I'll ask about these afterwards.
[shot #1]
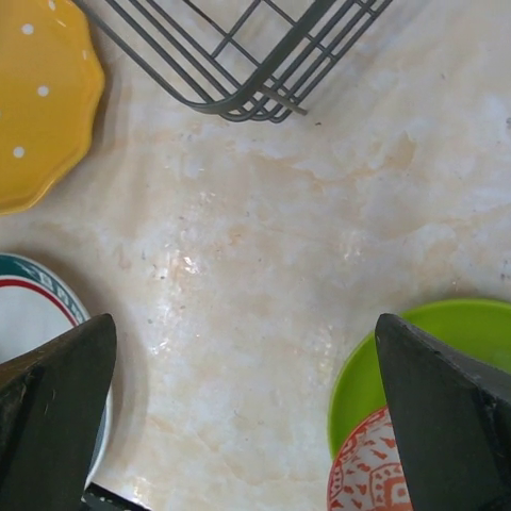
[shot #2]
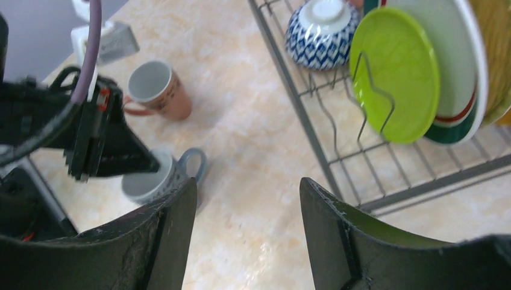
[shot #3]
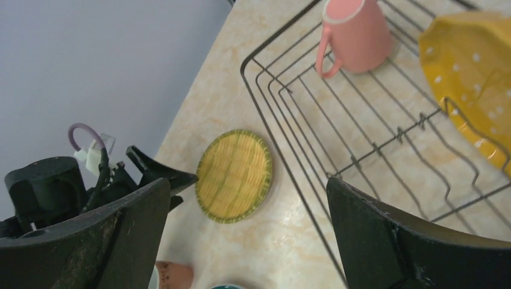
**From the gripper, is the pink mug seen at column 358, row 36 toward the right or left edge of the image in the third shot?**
right

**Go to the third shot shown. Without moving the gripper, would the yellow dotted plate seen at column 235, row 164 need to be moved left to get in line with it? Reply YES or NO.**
NO

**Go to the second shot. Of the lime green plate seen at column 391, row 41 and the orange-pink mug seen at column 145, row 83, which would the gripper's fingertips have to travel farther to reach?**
the orange-pink mug

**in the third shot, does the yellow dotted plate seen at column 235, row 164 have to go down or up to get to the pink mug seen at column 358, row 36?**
up

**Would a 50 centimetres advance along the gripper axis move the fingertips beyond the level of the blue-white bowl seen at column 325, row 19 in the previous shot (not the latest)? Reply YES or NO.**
YES

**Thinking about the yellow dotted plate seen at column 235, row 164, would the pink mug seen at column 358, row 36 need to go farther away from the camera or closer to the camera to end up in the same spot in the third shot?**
farther

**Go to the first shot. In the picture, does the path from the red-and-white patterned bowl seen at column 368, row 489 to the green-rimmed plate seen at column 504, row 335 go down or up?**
up

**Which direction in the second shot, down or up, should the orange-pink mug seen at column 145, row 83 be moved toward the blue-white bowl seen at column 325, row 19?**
up

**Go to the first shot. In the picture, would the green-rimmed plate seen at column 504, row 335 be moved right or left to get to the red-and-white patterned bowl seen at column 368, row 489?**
left

